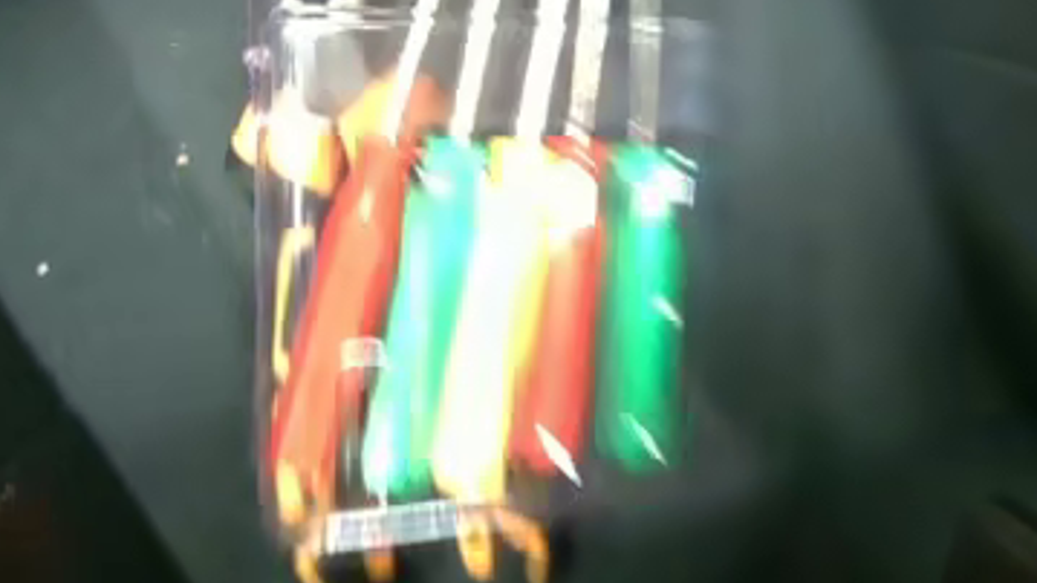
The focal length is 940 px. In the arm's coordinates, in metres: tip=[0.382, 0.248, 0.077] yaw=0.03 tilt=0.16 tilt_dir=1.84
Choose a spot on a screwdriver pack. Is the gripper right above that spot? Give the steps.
Screwdriver pack: pixel (478, 194)
Going straight down, the gripper lands at: (508, 319)
Offset right in the picture ≈ -0.004 m
Offset up in the picture ≈ 0.018 m
Picture right, in the arm's axes = (cos(yaw), sin(yaw)) = (cos(0.03), sin(0.03)) = (1.000, 0.030)
Picture up, in the arm's axes = (-sin(yaw), cos(yaw)) = (-0.030, 1.000)
Move = offset right × picture right + offset up × picture up = -0.004 × (1.000, 0.030) + 0.018 × (-0.030, 1.000) = (-0.005, 0.018) m
Target = tip + move = (0.382, 0.248) + (-0.005, 0.018) = (0.377, 0.266) m
Distance to move = √((-0.005)² + 0.018²) = 0.019 m
Lined up (within 0.02 m)? 0.019 < 0.02, so yes
